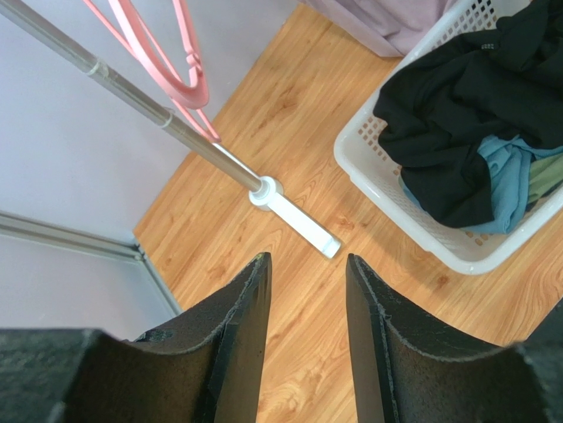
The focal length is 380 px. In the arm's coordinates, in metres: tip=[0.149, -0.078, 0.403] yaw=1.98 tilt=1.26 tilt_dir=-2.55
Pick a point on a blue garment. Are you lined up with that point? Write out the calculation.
Blue garment: at (509, 154)
Spot straight below the gripper: (467, 323)
Error right in the picture: about 0.079 m
Error up in the picture: about 0.170 m
Picture right, in the arm's axes = (cos(yaw), sin(yaw)) = (cos(1.98), sin(1.98)) = (-0.398, 0.917)
Picture up, in the arm's axes = (-sin(yaw), cos(yaw)) = (-0.917, -0.398)
Move = error right * picture right + error up * picture up = 0.079 * (-0.398, 0.917) + 0.170 * (-0.917, -0.398) = (-0.187, 0.005) m
Target = tip + move = (0.149, -0.078) + (-0.187, 0.005) = (-0.038, -0.073) m
Distance to move = sqrt((-0.187)^2 + 0.005^2) = 0.187 m
Lined up (within 0.02 m)? 0.187 >= 0.02, so no
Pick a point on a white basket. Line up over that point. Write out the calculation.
White basket: at (471, 251)
Spot straight below the gripper: (467, 323)
Error right in the picture: about 0.025 m
Error up in the picture: about 0.072 m
Picture right, in the arm's axes = (cos(yaw), sin(yaw)) = (cos(1.98), sin(1.98)) = (-0.398, 0.917)
Picture up, in the arm's axes = (-sin(yaw), cos(yaw)) = (-0.917, -0.398)
Move = error right * picture right + error up * picture up = 0.025 * (-0.398, 0.917) + 0.072 * (-0.917, -0.398) = (-0.076, -0.006) m
Target = tip + move = (0.149, -0.078) + (-0.076, -0.006) = (0.073, -0.084) m
Distance to move = sqrt((-0.076)^2 + (-0.006)^2) = 0.076 m
Lined up before the move (within 0.02 m)? 0.076 >= 0.02, so no
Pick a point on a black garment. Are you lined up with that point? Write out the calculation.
Black garment: at (554, 78)
Spot straight below the gripper: (467, 323)
Error right in the picture: about 0.128 m
Error up in the picture: about 0.212 m
Picture right, in the arm's axes = (cos(yaw), sin(yaw)) = (cos(1.98), sin(1.98)) = (-0.398, 0.917)
Picture up, in the arm's axes = (-sin(yaw), cos(yaw)) = (-0.917, -0.398)
Move = error right * picture right + error up * picture up = 0.128 * (-0.398, 0.917) + 0.212 * (-0.917, -0.398) = (-0.245, 0.033) m
Target = tip + move = (0.149, -0.078) + (-0.245, 0.033) = (-0.096, -0.045) m
Distance to move = sqrt((-0.245)^2 + 0.033^2) = 0.247 m
Lined up (within 0.02 m)? 0.247 >= 0.02, so no
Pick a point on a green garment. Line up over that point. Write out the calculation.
Green garment: at (554, 168)
Spot straight below the gripper: (467, 323)
Error right in the picture: about 0.118 m
Error up in the picture: about 0.147 m
Picture right, in the arm's axes = (cos(yaw), sin(yaw)) = (cos(1.98), sin(1.98)) = (-0.398, 0.917)
Picture up, in the arm's axes = (-sin(yaw), cos(yaw)) = (-0.917, -0.398)
Move = error right * picture right + error up * picture up = 0.118 * (-0.398, 0.917) + 0.147 * (-0.917, -0.398) = (-0.182, 0.050) m
Target = tip + move = (0.149, -0.078) + (-0.182, 0.050) = (-0.033, -0.028) m
Distance to move = sqrt((-0.182)^2 + 0.050^2) = 0.189 m
Lined up before the move (within 0.02 m)? 0.189 >= 0.02, so no
